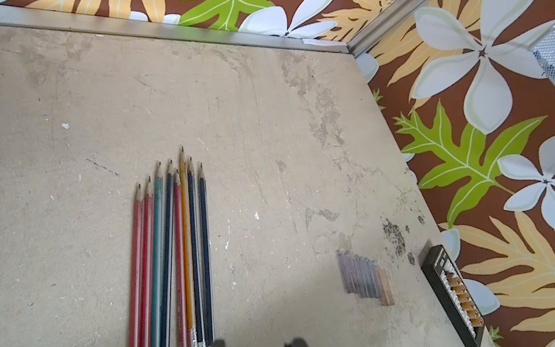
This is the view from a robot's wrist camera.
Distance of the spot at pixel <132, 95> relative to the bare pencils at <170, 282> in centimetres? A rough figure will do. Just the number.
18
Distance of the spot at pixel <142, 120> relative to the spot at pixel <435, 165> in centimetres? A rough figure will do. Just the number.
60
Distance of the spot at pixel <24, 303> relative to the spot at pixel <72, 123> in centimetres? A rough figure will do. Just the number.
14
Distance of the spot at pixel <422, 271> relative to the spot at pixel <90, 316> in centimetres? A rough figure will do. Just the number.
50
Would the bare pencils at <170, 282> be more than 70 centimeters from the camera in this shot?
No
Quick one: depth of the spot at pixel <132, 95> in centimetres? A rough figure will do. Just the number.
35
